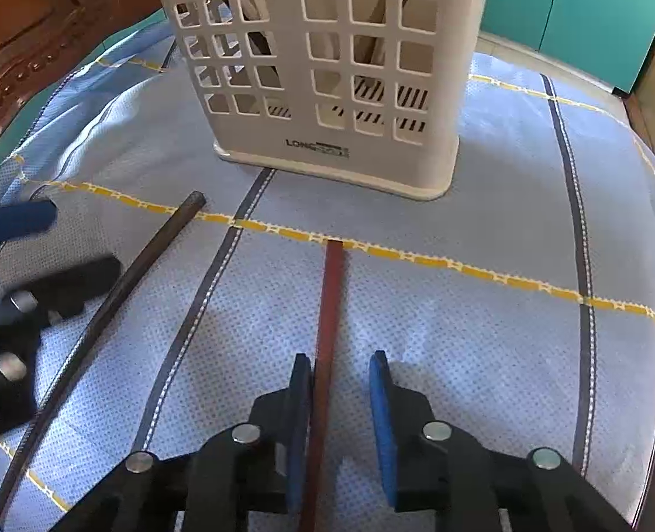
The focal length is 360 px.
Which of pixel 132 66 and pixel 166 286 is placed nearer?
pixel 166 286

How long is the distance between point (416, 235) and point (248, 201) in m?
0.082

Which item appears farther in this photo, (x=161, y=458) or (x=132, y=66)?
(x=132, y=66)

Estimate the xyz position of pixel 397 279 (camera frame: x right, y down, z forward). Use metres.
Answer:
(0.028, 0.005, 0.144)

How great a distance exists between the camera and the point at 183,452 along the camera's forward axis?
0.367 feet

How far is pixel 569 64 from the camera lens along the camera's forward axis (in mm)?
1015

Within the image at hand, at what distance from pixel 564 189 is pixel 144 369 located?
0.722 ft

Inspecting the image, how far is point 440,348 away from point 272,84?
13.1 cm

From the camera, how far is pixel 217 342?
0.443 ft

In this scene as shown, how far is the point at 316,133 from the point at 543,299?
12.4 cm

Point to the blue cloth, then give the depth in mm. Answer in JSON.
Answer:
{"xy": [495, 199], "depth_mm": 161}

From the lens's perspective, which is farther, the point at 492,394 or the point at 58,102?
the point at 58,102

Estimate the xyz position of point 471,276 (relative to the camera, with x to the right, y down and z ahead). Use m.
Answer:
(0.059, 0.004, 0.141)

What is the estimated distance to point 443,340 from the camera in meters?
0.128

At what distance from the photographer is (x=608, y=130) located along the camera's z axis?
0.180 m

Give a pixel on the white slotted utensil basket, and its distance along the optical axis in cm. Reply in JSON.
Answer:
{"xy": [325, 41], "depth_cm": 11.7}

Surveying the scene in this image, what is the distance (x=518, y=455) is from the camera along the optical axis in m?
0.101

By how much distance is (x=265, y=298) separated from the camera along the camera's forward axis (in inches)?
5.68

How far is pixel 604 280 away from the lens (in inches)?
5.14

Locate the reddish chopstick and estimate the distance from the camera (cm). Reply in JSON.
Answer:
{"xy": [328, 316], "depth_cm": 13.7}
